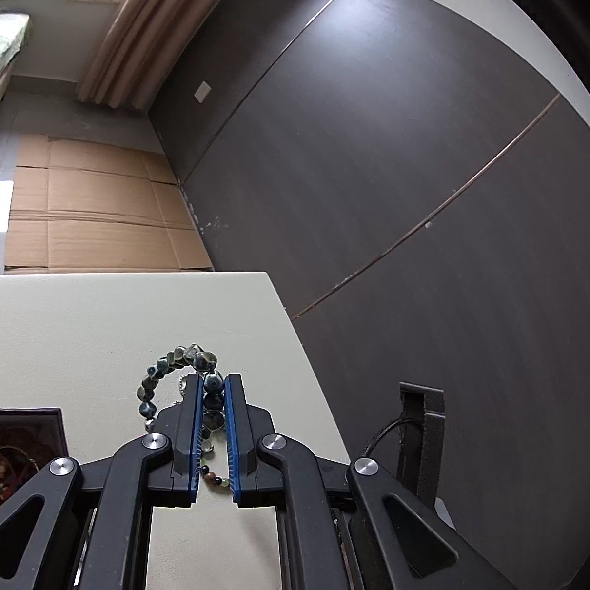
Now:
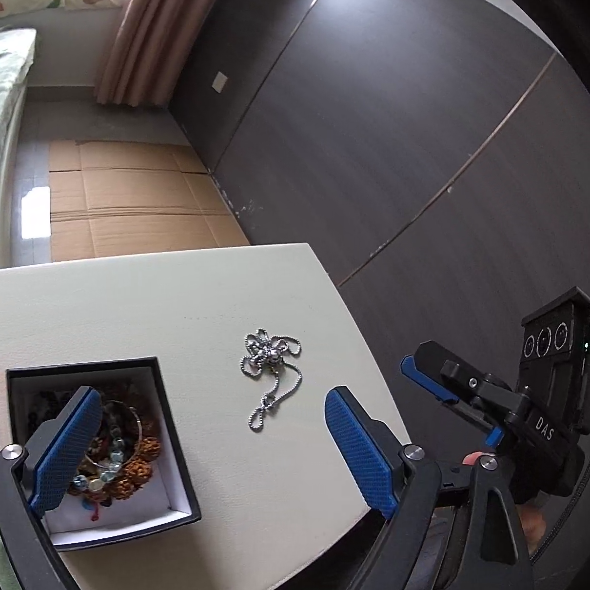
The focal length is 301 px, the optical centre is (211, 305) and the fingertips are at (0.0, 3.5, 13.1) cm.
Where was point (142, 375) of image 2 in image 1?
[47, 424]
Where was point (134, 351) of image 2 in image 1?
[50, 387]
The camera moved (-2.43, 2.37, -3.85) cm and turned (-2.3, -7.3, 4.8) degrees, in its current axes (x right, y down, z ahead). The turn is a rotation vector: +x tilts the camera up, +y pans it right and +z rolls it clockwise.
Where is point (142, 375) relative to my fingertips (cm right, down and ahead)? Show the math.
Same point in image 1: (47, 424)
Lens distortion: too large to triangulate
Depth by eye ≈ 20.2 cm
Right of the camera ≈ -4.8 cm
Down from the camera ≈ 4.9 cm
Offset = (right, down, depth) − fingertips = (-4.8, 4.9, 20.2) − (0.0, 3.5, 13.1) = (-4.8, 1.4, 7.1) cm
Between the fingers? no
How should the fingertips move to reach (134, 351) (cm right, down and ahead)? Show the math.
Same point in image 1: (50, 387)
Lens distortion: too large to triangulate
Depth by eye ≈ 25.8 cm
Right of the camera ≈ -6.8 cm
Down from the camera ≈ 4.0 cm
Offset = (right, down, depth) − fingertips = (-6.8, 4.0, 25.8) − (0.0, 3.5, 13.1) = (-6.8, 0.5, 12.7) cm
Between the fingers? no
